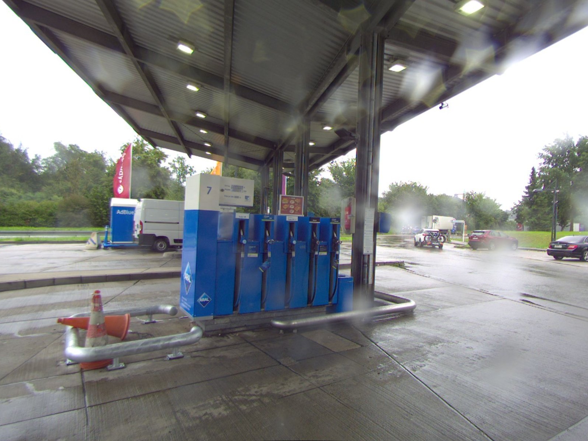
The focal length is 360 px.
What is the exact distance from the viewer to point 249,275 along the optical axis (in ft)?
16.5

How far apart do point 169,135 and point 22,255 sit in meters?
9.53

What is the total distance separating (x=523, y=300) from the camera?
7125 millimetres

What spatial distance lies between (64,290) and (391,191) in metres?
71.9

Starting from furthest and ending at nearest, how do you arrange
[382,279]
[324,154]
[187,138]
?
1. [324,154]
2. [187,138]
3. [382,279]

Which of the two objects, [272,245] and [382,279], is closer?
[272,245]

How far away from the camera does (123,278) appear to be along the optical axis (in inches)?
343

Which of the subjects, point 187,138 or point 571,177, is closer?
point 187,138

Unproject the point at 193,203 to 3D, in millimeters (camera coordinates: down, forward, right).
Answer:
(-205, 4541, -1245)

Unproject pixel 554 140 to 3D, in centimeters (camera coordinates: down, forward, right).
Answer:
(-1037, 4788, 3513)

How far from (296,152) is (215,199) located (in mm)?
7690

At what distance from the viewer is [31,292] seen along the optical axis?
6998mm

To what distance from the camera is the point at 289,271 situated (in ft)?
17.2

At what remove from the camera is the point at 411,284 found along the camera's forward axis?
28.3 feet

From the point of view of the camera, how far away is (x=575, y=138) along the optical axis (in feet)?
154

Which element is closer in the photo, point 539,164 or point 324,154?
point 324,154

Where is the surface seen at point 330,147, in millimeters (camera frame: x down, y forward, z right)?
(-3628, 18610, 1873)

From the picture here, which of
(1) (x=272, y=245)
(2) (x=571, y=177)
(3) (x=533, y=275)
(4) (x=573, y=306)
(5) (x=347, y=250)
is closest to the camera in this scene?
(1) (x=272, y=245)

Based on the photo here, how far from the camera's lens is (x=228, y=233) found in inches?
193

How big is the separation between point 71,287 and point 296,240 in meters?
5.30

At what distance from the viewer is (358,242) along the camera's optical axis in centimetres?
643

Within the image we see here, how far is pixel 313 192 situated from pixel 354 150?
47228mm

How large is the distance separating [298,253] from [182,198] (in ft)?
5.94
